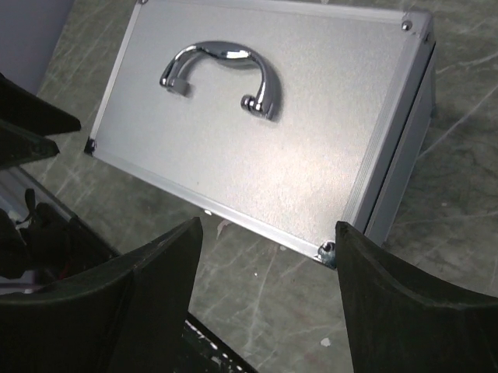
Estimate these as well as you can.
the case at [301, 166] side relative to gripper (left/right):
Right
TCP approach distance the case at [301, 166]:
0.06 metres
